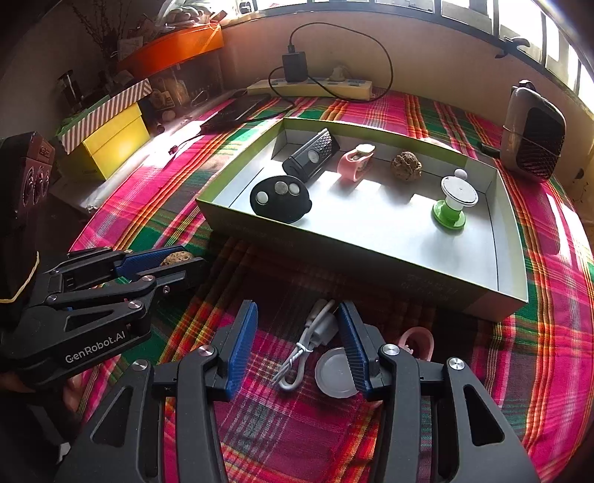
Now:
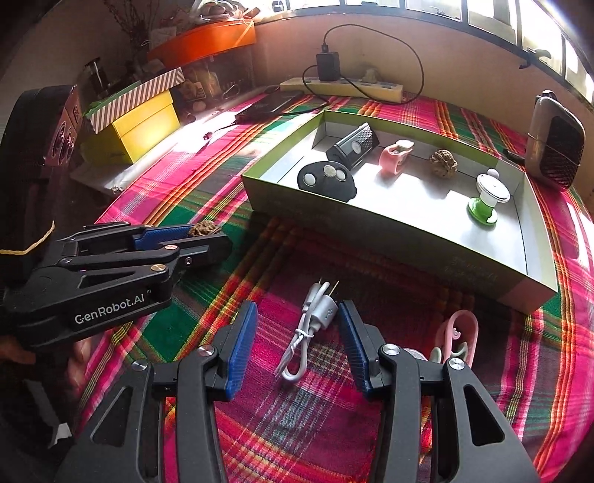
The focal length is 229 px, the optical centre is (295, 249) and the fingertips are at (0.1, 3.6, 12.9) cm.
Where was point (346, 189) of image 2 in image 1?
[300, 204]
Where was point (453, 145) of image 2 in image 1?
[419, 146]
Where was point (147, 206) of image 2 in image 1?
[119, 227]
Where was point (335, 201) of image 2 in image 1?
[283, 224]
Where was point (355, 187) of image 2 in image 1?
[309, 200]
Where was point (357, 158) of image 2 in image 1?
[315, 167]
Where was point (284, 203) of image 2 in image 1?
[236, 225]
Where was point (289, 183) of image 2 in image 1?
[241, 203]
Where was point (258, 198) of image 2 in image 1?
[213, 220]
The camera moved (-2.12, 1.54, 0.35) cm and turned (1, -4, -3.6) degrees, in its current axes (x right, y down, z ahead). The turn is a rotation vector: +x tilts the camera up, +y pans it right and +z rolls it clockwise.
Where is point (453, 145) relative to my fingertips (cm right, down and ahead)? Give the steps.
Match in image 1: (419, 146)
Lens distortion: too large to triangulate
Estimated depth ≈ 17.1 cm
Right of the camera ≈ 15.9 cm
Down from the camera ≈ -10.4 cm
Offset = (right, down, depth) − fingertips = (15.9, -10.4, 17.1) − (0.1, 3.6, 12.9) = (15.8, -14.0, 4.2) cm
Between the fingers? no
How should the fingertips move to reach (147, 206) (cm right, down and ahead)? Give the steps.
Match in image 1: (119, 227)
Lens distortion: noticeable, but triangulation still works here
Without the rotation = (119, 227) rotated by (-1, 4, 3.6) degrees = (145, 222)
Parallax in y = 222 − 206 = 16 px
Pixels from centre = 222 − 249 = -27 px
Depth = (focal length × move down − pixels from centre × move ahead) / parallax = (229 × 1.54 − (-27) × 0.35) / 16 = (352.66 − (-9.45)) / 16 = 362.11 / 16 = 22.6 cm
Right of the camera ≈ -17.4 cm
Down from the camera ≈ -5.1 cm
Offset = (right, down, depth) − fingertips = (-17.4, -5.1, 22.6) − (0.1, 3.6, 12.9) = (-17.5, -8.7, 9.7) cm
Between the fingers? no
